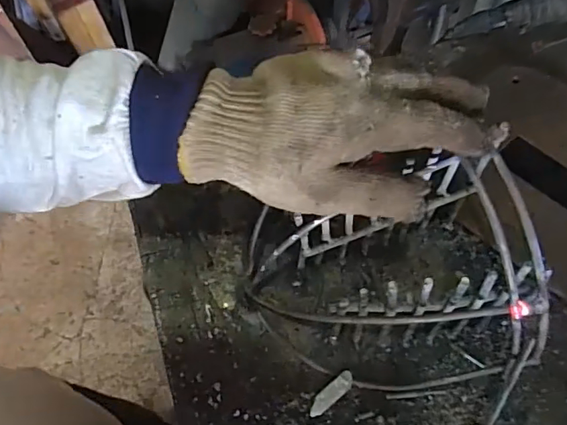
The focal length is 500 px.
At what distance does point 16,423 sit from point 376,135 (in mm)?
247

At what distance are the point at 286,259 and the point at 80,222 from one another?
1.212 metres

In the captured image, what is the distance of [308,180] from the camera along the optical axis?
0.273 m

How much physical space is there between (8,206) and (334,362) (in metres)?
0.251

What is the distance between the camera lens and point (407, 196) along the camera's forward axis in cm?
28.6

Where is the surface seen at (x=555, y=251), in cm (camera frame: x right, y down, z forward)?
(21.9, 3.1, 40.7)

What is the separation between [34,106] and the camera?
27.4 cm

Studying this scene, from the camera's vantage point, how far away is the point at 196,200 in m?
0.450

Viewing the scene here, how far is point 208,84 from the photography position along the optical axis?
0.273m

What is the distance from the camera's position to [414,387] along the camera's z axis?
370 mm

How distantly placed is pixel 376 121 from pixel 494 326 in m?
0.215

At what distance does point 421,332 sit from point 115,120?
0.886ft

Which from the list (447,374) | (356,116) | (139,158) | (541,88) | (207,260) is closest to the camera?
(356,116)

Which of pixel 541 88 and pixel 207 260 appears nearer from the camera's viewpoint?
pixel 207 260

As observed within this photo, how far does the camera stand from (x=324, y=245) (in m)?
0.375

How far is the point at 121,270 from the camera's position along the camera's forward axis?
1391 millimetres

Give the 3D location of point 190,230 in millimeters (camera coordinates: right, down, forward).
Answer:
(-80, 15, 433)

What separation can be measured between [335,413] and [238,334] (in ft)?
0.305

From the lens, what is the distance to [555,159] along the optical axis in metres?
0.454

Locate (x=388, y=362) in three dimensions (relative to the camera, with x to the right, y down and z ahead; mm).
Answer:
(80, 115, 385)

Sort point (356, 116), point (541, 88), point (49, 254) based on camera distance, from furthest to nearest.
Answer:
point (49, 254), point (541, 88), point (356, 116)

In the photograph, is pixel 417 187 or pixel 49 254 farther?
pixel 49 254

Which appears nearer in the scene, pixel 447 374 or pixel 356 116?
pixel 356 116
